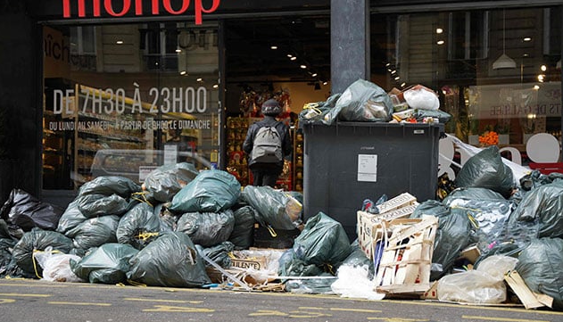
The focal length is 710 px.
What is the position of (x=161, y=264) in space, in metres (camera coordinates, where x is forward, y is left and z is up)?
(7.03, 1.18, -1.02)

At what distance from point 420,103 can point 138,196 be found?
3.63 meters

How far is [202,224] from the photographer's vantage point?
7784mm

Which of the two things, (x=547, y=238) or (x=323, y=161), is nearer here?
(x=547, y=238)

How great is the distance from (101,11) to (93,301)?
22.7 ft

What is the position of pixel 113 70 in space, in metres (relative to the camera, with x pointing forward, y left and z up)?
(12.48, 2.94, 1.58)

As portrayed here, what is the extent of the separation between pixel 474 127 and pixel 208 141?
441cm

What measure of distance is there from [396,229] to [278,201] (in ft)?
5.69

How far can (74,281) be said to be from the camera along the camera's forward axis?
772 cm

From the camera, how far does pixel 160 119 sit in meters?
12.3

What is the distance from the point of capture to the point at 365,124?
8.17 meters

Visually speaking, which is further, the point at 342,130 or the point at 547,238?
the point at 342,130

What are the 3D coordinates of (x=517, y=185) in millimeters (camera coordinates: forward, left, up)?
(8726, -2897, -295)

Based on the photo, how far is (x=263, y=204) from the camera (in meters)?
8.10

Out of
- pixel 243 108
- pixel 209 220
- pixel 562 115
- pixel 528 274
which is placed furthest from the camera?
pixel 243 108

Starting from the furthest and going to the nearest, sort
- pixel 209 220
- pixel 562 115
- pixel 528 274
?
pixel 562 115 → pixel 209 220 → pixel 528 274

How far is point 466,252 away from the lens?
7130mm

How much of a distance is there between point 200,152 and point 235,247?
170 inches

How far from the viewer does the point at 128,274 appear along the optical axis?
7.34m

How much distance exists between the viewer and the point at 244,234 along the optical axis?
8.15 metres

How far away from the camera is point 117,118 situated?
1241 centimetres

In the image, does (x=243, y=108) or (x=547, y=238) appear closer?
(x=547, y=238)

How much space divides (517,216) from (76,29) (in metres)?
8.53
